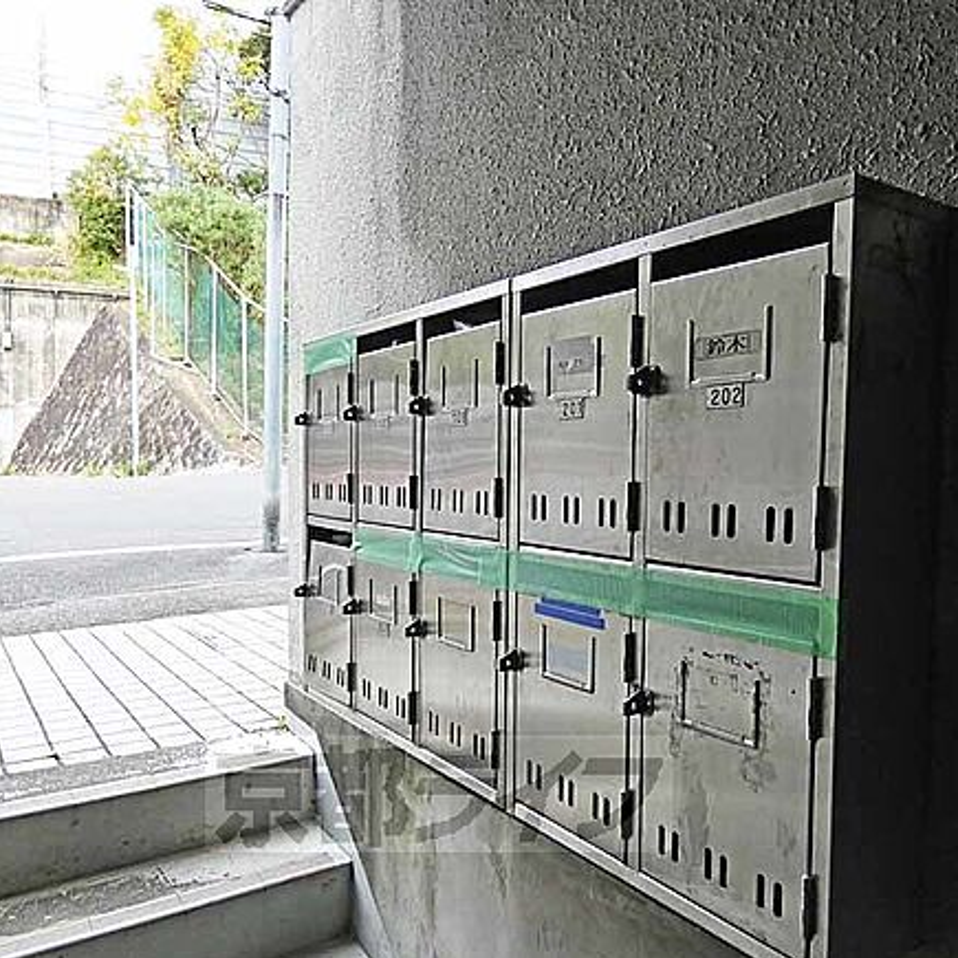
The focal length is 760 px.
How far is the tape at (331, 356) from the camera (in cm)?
152.1
